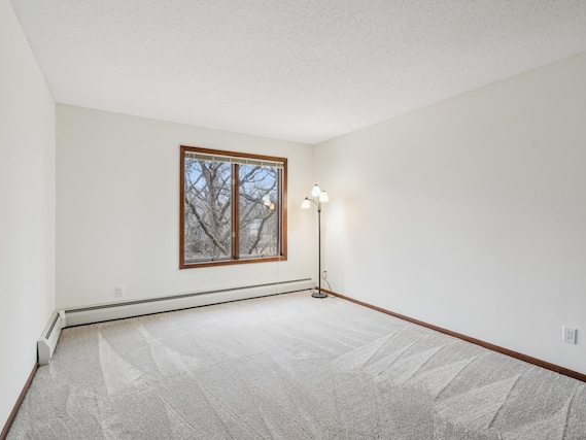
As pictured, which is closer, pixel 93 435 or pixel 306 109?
pixel 93 435

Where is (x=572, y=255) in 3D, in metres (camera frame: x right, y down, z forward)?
(2.21, 0.28, 2.45)

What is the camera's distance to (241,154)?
474 cm

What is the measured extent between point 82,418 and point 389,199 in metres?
3.56

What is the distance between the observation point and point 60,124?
3.61 meters

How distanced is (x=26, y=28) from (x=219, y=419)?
9.43 ft

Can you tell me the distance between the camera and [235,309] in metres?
4.25

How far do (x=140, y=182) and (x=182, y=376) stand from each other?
98.1 inches

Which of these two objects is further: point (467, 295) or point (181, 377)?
point (467, 295)

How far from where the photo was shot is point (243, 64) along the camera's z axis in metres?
2.66

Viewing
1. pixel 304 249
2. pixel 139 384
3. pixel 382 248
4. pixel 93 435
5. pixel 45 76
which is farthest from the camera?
pixel 304 249

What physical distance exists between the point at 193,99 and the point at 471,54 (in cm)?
265

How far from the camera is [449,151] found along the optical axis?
3315mm

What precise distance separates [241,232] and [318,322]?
6.12 feet

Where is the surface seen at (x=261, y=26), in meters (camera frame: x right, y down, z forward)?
(-0.21, -1.29, 2.14)

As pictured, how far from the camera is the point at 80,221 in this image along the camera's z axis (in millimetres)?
3711

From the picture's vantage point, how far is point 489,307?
9.78 feet

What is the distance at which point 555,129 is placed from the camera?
8.26 ft

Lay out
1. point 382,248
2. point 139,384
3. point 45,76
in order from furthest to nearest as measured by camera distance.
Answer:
point 382,248 > point 45,76 > point 139,384

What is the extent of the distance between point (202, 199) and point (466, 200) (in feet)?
11.0

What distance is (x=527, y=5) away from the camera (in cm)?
188

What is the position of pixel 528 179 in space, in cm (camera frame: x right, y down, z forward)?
(204, -35, 269)

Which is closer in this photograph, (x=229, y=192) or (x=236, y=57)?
(x=236, y=57)
